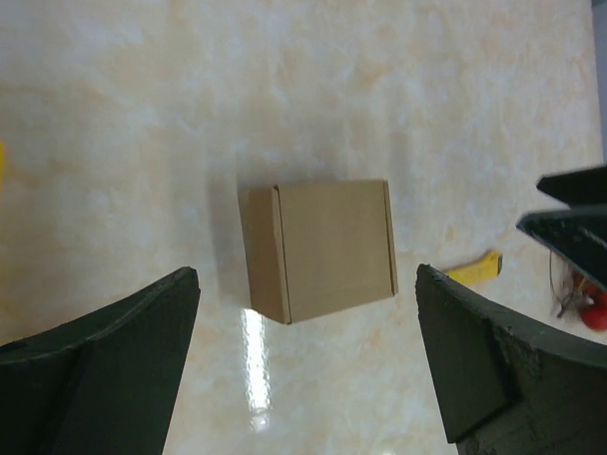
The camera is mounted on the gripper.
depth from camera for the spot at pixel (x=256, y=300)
323 millimetres
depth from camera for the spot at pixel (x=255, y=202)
304 millimetres
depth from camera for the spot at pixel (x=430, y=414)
439 millimetres
